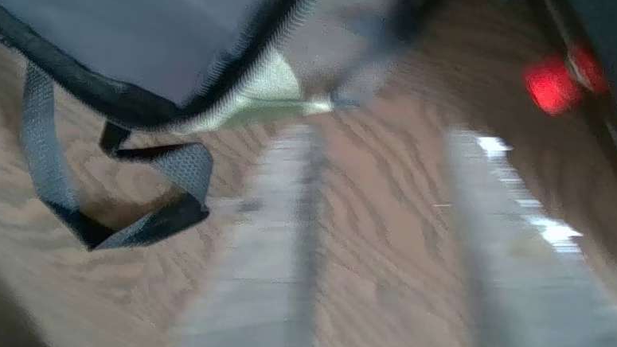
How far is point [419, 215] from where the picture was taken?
approximately 13.0 inches
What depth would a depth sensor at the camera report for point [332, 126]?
approximately 13.5 inches
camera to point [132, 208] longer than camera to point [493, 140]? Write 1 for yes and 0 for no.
1
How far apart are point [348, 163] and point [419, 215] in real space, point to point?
approximately 2.3 inches
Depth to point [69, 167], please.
approximately 16.9 inches
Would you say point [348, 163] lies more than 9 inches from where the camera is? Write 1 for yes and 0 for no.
1
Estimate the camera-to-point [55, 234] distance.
approximately 17.6 inches
